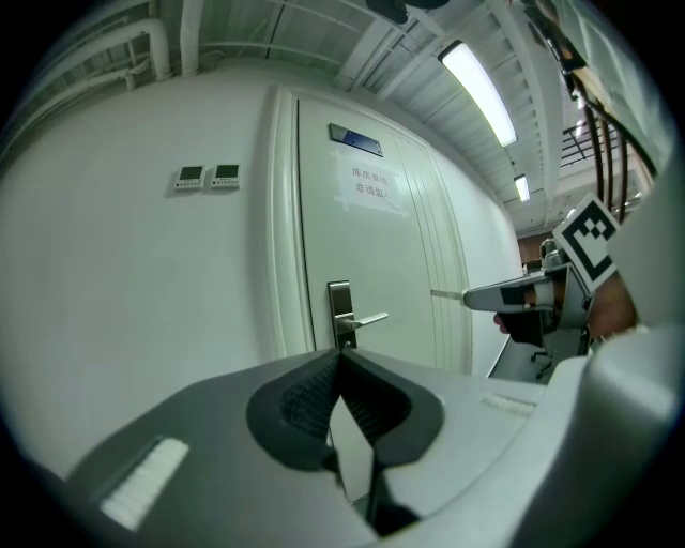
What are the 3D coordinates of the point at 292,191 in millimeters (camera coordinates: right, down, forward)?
(-146, -256, 444)

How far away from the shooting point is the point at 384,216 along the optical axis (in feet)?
1.95

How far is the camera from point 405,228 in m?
0.64

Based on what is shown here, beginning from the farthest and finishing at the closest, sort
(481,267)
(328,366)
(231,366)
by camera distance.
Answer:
1. (481,267)
2. (231,366)
3. (328,366)

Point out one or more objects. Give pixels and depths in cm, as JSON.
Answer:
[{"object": "lock", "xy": [340, 316], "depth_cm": 45.1}]

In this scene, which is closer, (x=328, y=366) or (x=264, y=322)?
(x=328, y=366)

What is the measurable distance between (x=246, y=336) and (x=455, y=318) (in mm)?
932

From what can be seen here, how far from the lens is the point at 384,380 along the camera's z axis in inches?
2.62

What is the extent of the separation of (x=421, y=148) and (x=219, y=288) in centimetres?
133.1

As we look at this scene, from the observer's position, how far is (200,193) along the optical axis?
1.079 ft

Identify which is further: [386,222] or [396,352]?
[386,222]

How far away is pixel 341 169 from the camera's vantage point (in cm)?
53.4

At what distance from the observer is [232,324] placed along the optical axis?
33.8 cm

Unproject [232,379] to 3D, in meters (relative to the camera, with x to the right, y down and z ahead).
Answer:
(-0.051, 0.049, 0.061)

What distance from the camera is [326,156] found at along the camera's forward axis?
20.22 inches

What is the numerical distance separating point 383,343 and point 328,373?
0.49 m

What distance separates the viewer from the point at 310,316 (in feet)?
1.41

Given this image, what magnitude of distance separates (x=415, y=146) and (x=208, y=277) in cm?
127.7
